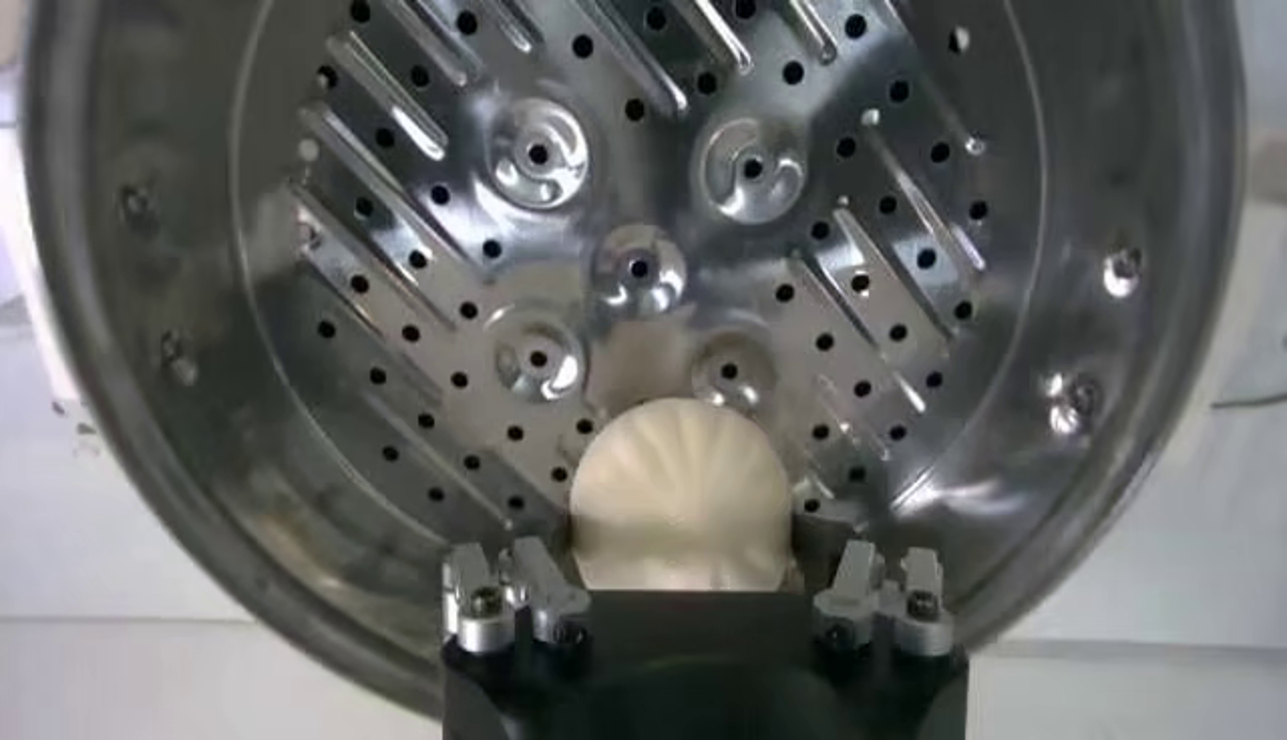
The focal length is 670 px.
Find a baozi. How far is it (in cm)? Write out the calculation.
Position in the image: (678, 493)
Opposite edges: (570, 494), (793, 494)
Span in pixels = 793 - 570 = 223 px
True span ≈ 8.0 cm
Depth = focal length · true span / span in pixels = 670 · 8.0 / 223 = 24.0 cm
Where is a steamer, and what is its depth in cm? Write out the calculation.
Position in the image: (119, 302)
Opposite edges: (69, 357), (1205, 357)
Span in pixels = 1205 - 69 = 1136 px
True span ≈ 30.1 cm
Depth = focal length · true span / span in pixels = 670 · 30.1 / 1136 = 17.8 cm
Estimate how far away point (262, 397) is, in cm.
24.3
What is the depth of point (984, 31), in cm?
20.5
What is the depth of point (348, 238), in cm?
23.6
